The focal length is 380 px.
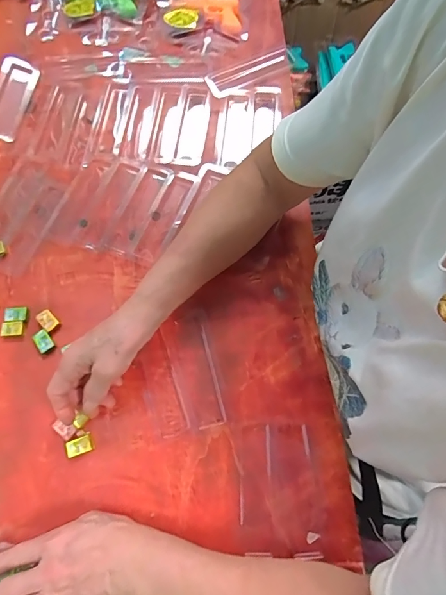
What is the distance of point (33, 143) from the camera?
20.79 inches

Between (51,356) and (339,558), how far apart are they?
0.37m

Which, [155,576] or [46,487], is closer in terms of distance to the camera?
[155,576]

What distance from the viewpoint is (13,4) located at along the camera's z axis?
621 millimetres

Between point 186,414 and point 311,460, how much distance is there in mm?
141

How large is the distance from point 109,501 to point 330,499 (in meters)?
0.23

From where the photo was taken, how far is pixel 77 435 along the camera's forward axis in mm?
411

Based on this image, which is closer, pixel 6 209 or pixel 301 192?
pixel 301 192

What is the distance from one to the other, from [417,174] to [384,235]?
0.177 feet

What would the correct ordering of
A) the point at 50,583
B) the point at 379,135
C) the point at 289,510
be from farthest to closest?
the point at 289,510 → the point at 50,583 → the point at 379,135

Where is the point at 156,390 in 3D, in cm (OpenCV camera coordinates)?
(-7.5, 10.4, 42.8)

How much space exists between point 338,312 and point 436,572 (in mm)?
215

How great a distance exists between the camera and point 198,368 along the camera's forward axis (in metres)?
0.43

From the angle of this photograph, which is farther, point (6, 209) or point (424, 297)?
point (6, 209)

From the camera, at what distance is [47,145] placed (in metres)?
0.53

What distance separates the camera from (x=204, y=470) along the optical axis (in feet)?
1.31

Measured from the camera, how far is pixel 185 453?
405 mm

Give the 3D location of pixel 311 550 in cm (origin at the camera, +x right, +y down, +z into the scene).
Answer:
(8.6, 24.7, 37.2)

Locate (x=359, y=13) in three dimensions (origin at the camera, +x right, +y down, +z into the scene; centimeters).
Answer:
(29.5, -61.2, 82.2)

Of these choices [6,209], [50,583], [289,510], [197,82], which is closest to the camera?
[50,583]

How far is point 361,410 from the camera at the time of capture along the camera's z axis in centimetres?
33.9

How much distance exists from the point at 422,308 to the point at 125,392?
1.028 feet

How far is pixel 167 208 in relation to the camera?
0.50 metres
